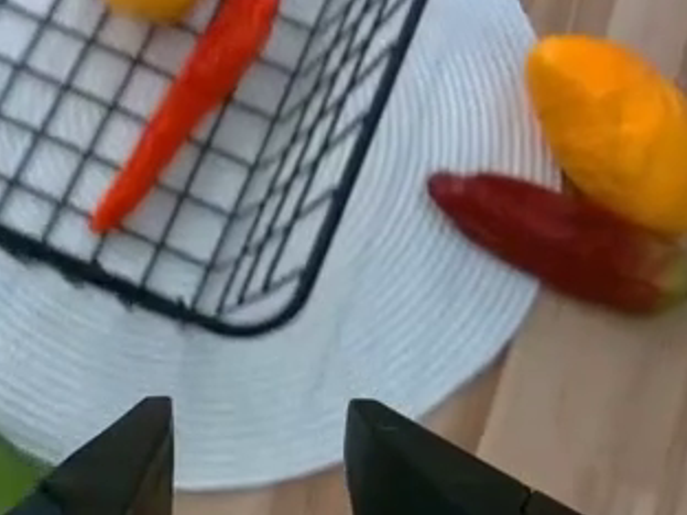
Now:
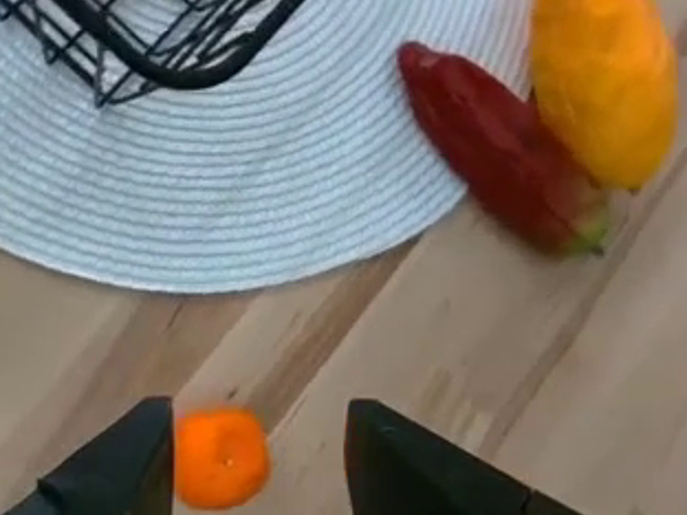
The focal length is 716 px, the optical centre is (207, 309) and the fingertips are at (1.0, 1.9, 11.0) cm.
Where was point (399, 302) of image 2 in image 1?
[516, 411]
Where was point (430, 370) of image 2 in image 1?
[573, 468]
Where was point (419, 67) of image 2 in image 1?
[451, 194]
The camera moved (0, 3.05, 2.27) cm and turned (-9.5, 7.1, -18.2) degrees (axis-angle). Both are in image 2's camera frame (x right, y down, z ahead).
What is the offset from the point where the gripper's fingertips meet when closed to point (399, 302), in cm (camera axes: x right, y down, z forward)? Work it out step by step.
Match in image 1: (516, 411)
Lens distortion: small
Corrected for the turn = (516, 411) rotated by (9.5, -7.1, 18.2) degrees = (386, 364)
Parallax in y = 364 - 302 = 62 px
Pixels from centre = 364 - 309 = 55 px
Depth = (focal length * move down - pixels from centre * move ahead) / parallax = (716 * 3.05 - 55 * 2.27) / 62 = (2183.8 - 124.85) / 62 = 2058.95 / 62 = 33.2 cm
Right of the camera = (x - centre x) * depth / focal length = (399 - 207) * 33.2 / 716 = 8.9 cm
Down from the camera = (y - centre y) * depth / focal length = (302 - 309) * 33.2 / 716 = -0.3 cm
From the fingertips = (right, down, depth) - fingertips = (8.9, -0.3, 33.2) - (1.0, 1.9, 11.0) = (7.9, -2.2, 22.2) cm
Would the fingertips close on that exact spot? no
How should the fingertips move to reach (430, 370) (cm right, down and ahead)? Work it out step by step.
Match in image 1: (573, 468)
Lens distortion: small
Corrected for the turn = (573, 468) rotated by (9.5, -7.1, 18.2) degrees = (415, 428)
Parallax in y = 428 - 370 = 58 px
Pixels from centre = 428 - 309 = 119 px
Depth = (focal length * move down - pixels from centre * move ahead) / parallax = (716 * 3.05 - 119 * 2.27) / 58 = (2183.8 - 270.13) / 58 = 1913.67 / 58 = 33.0 cm
Right of the camera = (x - centre x) * depth / focal length = (430 - 207) * 33.0 / 716 = 10.3 cm
Down from the camera = (y - centre y) * depth / focal length = (370 - 309) * 33.0 / 716 = 2.8 cm
From the fingertips = (right, down, depth) - fingertips = (10.3, 2.8, 33.0) - (1.0, 1.9, 11.0) = (9.3, 0.9, 22.0) cm
Would the fingertips close on that exact spot? no
